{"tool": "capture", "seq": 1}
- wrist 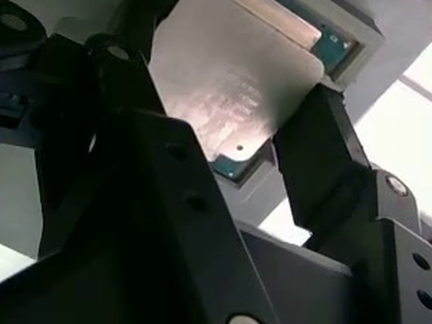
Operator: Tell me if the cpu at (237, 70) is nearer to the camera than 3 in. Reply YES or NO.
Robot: NO
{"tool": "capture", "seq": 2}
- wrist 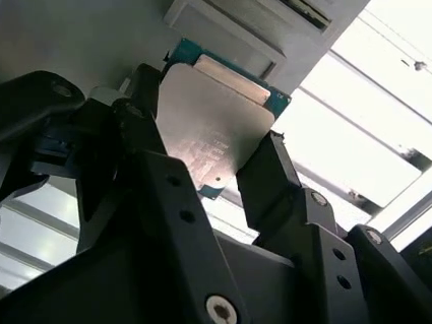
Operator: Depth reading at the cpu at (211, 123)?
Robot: 5.5 in
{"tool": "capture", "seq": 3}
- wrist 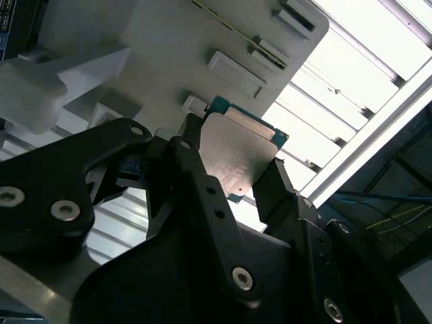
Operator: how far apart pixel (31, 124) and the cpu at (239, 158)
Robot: 4.3 in
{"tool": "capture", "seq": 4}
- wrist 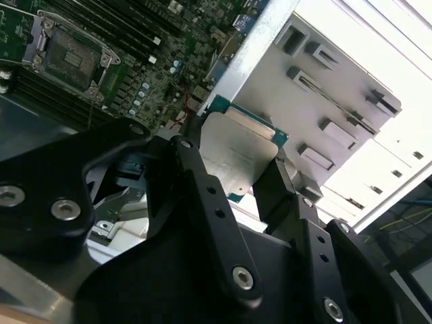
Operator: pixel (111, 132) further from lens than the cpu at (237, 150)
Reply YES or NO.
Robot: NO
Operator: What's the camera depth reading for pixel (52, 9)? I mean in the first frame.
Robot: 5.9 in
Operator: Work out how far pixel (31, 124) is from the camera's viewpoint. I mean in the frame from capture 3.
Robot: 5.3 in
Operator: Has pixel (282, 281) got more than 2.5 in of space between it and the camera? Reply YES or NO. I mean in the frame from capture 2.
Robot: YES
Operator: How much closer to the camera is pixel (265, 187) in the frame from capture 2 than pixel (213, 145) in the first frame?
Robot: 0.8 in
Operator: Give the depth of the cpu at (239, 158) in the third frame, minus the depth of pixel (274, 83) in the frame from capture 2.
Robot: -2.3 in
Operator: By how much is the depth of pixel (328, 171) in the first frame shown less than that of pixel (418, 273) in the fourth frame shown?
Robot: 44.7 in
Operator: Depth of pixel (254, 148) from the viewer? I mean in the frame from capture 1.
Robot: 6.3 in
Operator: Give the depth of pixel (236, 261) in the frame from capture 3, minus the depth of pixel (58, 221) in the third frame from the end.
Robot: -7.3 in
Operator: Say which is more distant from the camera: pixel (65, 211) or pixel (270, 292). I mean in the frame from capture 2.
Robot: Pixel (65, 211)
